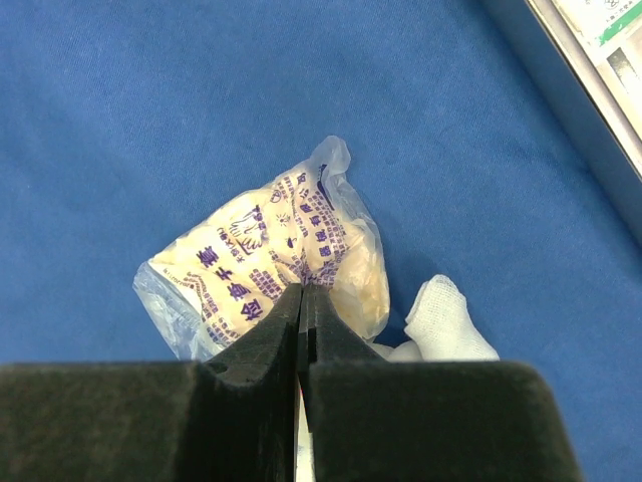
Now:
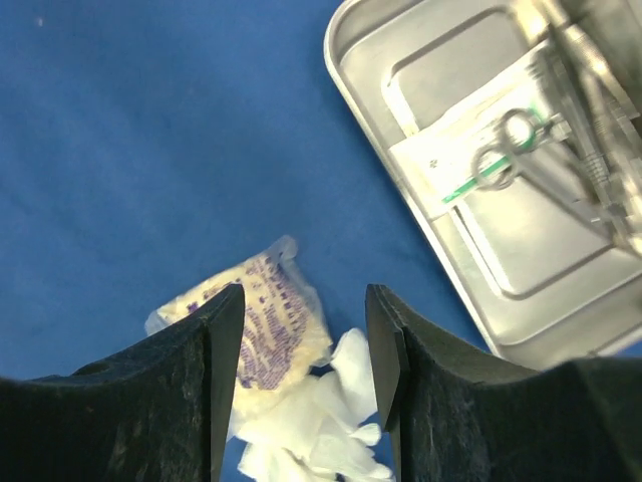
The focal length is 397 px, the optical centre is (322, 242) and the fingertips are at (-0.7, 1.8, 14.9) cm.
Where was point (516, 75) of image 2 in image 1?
out of view
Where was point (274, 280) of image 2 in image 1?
[308, 210]
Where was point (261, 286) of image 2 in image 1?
[289, 221]
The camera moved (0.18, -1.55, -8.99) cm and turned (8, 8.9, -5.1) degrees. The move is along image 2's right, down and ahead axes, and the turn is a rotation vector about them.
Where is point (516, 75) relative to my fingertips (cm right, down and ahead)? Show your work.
Match in image 1: out of view, so can't triangulate
Depth ≈ 24.5 cm
Right of the camera ≈ 12.1 cm
Down from the camera ≈ -10.5 cm
Offset = (right, down, depth) − fingertips = (12.1, -10.5, 24.5) − (-0.7, 1.8, 14.9) = (12.8, -12.3, 9.6) cm
Between the fingers? no
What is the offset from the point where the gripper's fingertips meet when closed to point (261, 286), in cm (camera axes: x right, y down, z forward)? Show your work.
Match in image 1: (289, 221)
Lens distortion: small
Without the rotation = (289, 221) rotated by (-8, -8.9, 5.1) degrees = (225, 271)
Disparity in x = 225 − 261 = -36 px
Pixels from centre = 225 − 322 = -97 px
Depth = (focal length × move right − pixels from centre × move ahead) / disparity = (397 × 0.18 − (-97) × (-8.99)) / (-36) = (71.46 − 872.03) / (-36) = -800.57 / (-36) = 22.2 cm
Right of the camera = (x − centre x) × depth / focal length = (261 − 322) × 22.2 / 397 = -3.4 cm
Down from the camera = (y − centre y) × depth / focal length = (286 − 242) × 22.2 / 397 = 2.5 cm
Offset = (right, down, depth) − fingertips = (-3.4, 2.5, 22.2) − (-0.7, 1.8, 14.9) = (-2.7, 0.7, 7.3) cm
Between the fingers? no
